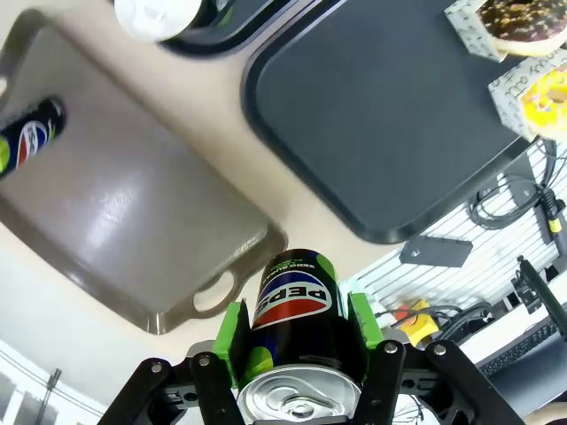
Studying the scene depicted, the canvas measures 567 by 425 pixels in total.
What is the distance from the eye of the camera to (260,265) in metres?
0.370

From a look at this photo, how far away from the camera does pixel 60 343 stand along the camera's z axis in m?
0.549

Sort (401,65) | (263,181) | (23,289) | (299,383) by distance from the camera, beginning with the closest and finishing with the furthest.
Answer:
(299,383), (401,65), (263,181), (23,289)

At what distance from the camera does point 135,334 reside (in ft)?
1.617

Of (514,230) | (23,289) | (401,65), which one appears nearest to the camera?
(401,65)

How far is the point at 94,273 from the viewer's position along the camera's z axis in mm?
404

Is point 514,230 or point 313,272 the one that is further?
point 514,230

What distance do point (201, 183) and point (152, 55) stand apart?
5.54 inches

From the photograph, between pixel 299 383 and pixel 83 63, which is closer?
pixel 299 383

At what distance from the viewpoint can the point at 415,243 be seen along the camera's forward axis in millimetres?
563

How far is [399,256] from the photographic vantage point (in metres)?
0.584

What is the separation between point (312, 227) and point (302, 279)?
8.24 inches

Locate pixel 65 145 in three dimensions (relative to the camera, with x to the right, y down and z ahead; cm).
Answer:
(-24.3, -7.9, 29.4)

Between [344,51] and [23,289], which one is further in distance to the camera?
[23,289]

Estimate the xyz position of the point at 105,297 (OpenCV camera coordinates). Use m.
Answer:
(-0.261, 0.118, 0.413)

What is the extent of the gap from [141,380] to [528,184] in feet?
2.197

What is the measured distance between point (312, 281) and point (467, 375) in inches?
3.55

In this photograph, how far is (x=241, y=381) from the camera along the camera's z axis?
10.8 centimetres

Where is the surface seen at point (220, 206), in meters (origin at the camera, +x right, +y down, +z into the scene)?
(-0.069, -0.011, 0.345)

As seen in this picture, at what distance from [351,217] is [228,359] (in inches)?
10.73

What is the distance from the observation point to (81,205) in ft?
1.112

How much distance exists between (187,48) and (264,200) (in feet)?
0.572

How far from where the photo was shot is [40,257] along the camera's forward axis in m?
0.361
